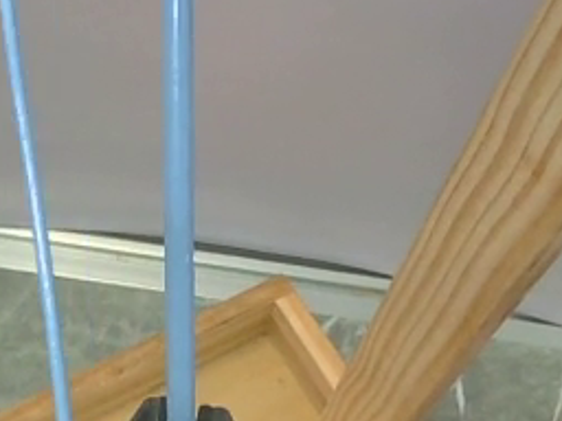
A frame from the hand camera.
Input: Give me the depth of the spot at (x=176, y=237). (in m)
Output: About 0.130 meters from the camera.
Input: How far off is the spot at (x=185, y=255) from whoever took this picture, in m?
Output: Maybe 0.130 meters.
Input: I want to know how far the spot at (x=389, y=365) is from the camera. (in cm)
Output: Around 41.5 centimeters.
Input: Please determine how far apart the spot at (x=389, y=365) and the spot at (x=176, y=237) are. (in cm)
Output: 30.1 centimeters
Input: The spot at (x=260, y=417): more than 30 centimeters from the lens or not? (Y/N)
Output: Y.
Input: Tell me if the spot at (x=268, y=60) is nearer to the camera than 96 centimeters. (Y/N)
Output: Y.
